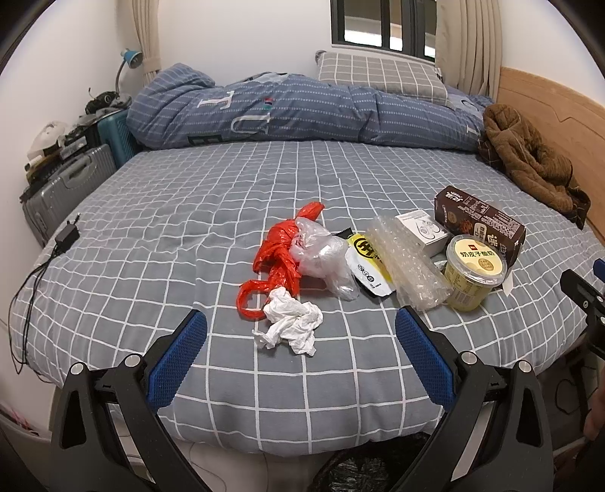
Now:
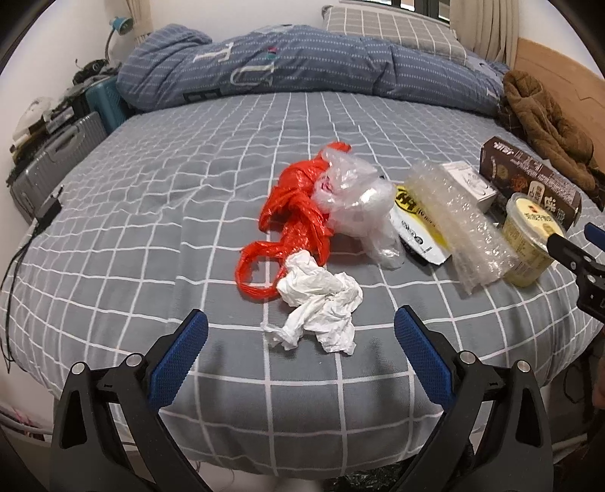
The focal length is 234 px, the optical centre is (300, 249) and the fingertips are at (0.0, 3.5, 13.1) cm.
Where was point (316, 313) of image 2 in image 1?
[288, 327]
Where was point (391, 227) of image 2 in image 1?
[347, 270]
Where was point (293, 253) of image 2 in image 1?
[275, 289]
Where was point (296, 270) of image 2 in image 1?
[276, 299]
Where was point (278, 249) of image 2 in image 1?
[266, 286]
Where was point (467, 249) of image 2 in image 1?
[404, 285]
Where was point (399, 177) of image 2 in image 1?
[364, 227]
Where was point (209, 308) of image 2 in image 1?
[217, 324]
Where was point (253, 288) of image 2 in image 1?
[248, 311]
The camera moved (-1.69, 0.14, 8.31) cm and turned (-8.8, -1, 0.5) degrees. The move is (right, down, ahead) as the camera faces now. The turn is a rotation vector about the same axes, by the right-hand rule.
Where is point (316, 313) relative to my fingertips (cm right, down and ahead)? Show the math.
Match in image 1: (288, 327)
Lens distortion: too large to triangulate
Depth by eye ≈ 14.2 cm
Right of the camera = (x - centre x) × depth / focal length = (316 - 300) × 14.2 / 234 = 1.0 cm
Down from the camera = (y - centre y) × depth / focal length = (313 - 249) × 14.2 / 234 = 3.9 cm
Offset = (right, down, depth) - fingertips = (1.0, 3.9, 14.2) - (0.0, 3.5, 13.1) = (1.0, 0.4, 1.1) cm
Between the fingers? maybe
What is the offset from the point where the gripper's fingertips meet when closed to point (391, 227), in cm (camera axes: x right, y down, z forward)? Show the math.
Match in image 1: (347, 270)
Lens distortion: too large to triangulate
Depth by eye ≈ 18.2 cm
Right of the camera ≈ 7.5 cm
Down from the camera ≈ -1.8 cm
Offset = (right, down, depth) - fingertips = (7.5, -1.8, 18.2) - (0.0, 3.5, 13.1) = (7.5, -5.3, 5.1) cm
Between the fingers? no
